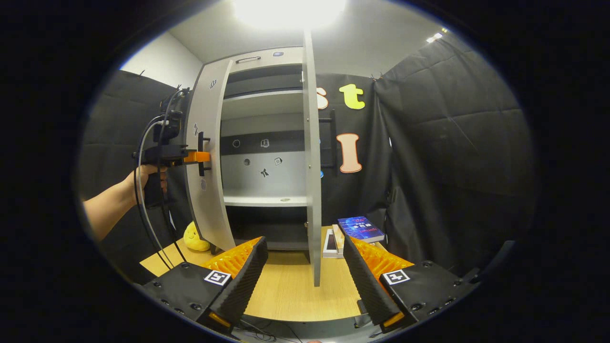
Depth to the spot at <311, 68>, please. Roughly is fine.
Answer:
21 centimetres
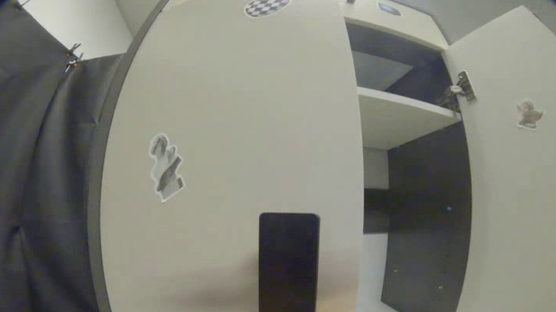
Depth to the spot at <205, 209>, please. Roughly is fine.
Answer:
21 centimetres
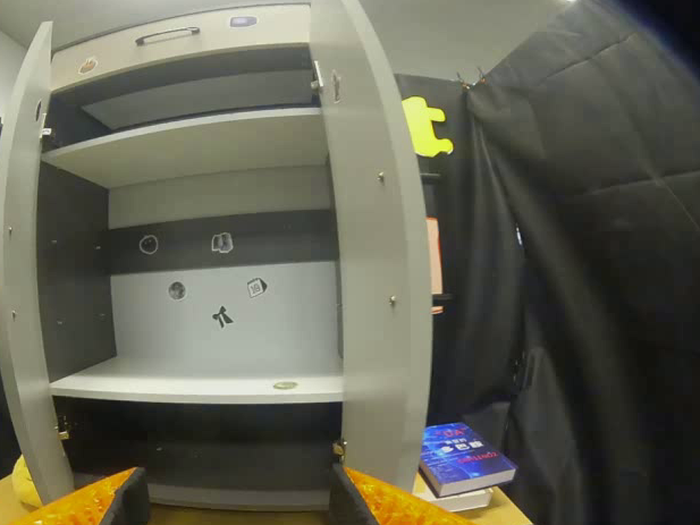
Depth to the spot at <478, 193>, please. Roughly is fine.
Answer:
94 centimetres
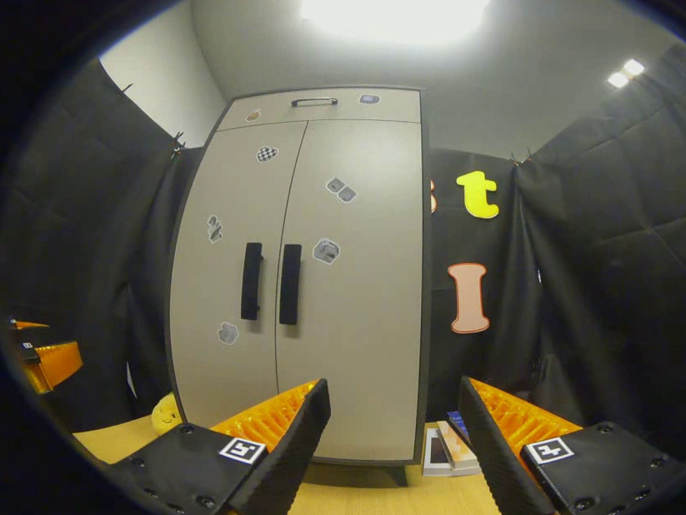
Depth to the spot at <278, 234>, please. Roughly is fine.
Answer:
49 centimetres
